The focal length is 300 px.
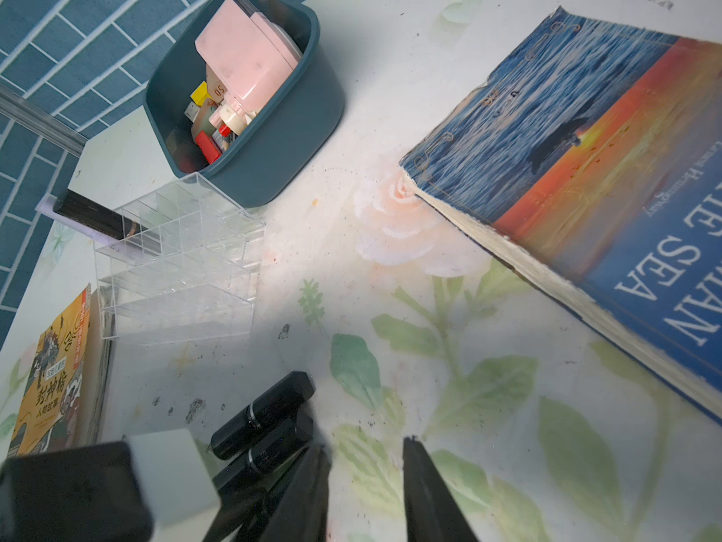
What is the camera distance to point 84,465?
0.239 ft

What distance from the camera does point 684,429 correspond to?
0.126m

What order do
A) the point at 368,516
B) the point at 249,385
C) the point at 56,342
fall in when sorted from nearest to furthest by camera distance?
1. the point at 368,516
2. the point at 249,385
3. the point at 56,342

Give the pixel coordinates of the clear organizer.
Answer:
(177, 273)

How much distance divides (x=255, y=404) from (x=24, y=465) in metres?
0.139

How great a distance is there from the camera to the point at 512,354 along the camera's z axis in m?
0.162

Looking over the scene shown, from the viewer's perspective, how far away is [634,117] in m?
0.163

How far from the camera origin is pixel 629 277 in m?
0.135

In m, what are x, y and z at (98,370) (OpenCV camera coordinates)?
(-0.276, 0.098, 0.312)

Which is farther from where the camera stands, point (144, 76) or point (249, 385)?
point (144, 76)

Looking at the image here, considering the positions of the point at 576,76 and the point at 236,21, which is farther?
the point at 236,21

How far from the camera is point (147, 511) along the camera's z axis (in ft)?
0.234

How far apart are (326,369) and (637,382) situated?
16.5 cm

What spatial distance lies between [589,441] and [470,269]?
0.096 metres

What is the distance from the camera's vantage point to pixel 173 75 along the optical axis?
0.371m

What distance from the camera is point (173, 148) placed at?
11.40 inches

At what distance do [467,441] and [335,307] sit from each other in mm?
113

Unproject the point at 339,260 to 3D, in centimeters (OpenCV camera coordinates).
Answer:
(-1.6, -0.7, 23.4)
